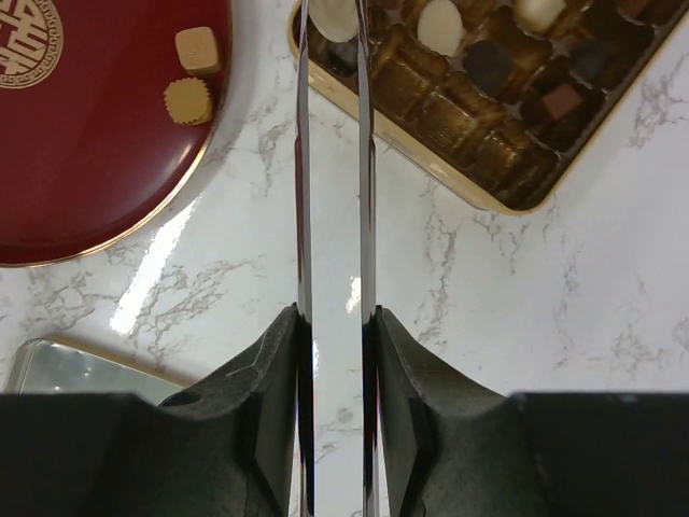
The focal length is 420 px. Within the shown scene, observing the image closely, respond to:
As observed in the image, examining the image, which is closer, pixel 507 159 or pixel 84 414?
pixel 84 414

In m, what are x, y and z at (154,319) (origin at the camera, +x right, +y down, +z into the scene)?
(-0.139, 0.044, 0.310)

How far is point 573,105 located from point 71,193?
0.331 metres

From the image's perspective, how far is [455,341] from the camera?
32.2 centimetres

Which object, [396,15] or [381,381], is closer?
[381,381]

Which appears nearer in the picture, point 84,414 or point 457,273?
point 84,414

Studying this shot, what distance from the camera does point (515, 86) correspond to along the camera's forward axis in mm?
256

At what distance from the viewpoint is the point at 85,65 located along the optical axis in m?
0.274

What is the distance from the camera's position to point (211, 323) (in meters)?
0.312

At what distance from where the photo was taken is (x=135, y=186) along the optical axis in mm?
287

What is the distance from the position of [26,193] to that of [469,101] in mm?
305

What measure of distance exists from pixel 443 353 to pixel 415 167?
0.142 metres

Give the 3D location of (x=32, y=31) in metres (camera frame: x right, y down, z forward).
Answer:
(-0.200, -0.147, 0.270)

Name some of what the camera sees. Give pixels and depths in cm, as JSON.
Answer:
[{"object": "gold box", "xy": [431, 113], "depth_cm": 28.6}, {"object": "red dish", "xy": [98, 162], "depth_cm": 28.4}]

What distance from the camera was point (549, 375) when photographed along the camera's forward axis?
330 millimetres

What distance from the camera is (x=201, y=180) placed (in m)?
0.294

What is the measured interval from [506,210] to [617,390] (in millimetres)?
200

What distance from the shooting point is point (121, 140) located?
28.2cm
